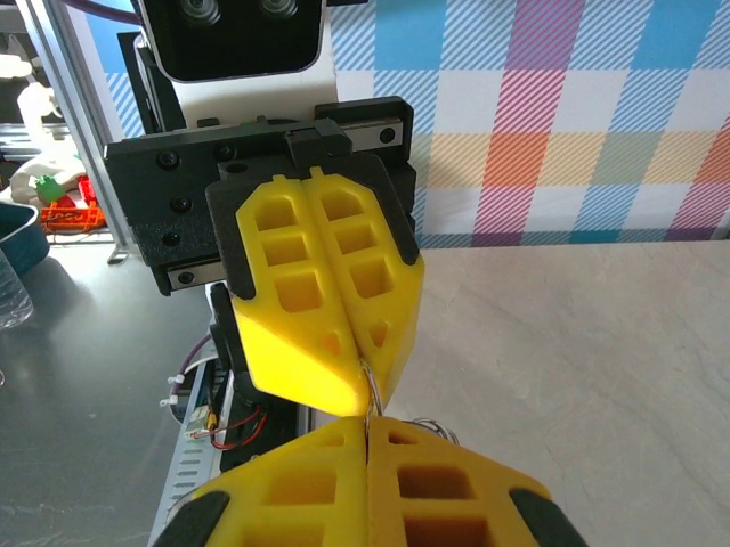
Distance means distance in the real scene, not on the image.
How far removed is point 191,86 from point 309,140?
1.60 inches

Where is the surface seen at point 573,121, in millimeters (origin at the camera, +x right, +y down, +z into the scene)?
(309, -223, 643)

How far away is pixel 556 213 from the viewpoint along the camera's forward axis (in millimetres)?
742

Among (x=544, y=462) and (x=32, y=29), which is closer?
(x=544, y=462)

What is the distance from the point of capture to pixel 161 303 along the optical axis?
1.955 feet

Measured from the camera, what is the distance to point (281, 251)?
114 mm

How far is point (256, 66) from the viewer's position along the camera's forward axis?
114 mm

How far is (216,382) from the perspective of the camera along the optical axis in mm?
500

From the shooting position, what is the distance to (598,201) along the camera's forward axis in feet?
2.406

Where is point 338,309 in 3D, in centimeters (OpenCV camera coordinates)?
(-0.5, 0.8, 10.6)

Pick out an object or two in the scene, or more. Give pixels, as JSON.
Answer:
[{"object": "thin silvery keyring", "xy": [372, 396]}]

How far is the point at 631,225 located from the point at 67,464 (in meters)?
0.865

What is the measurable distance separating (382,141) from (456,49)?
49.3 cm

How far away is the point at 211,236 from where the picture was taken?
0.499 ft

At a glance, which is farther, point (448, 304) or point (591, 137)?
point (591, 137)

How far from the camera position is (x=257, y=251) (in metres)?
0.110
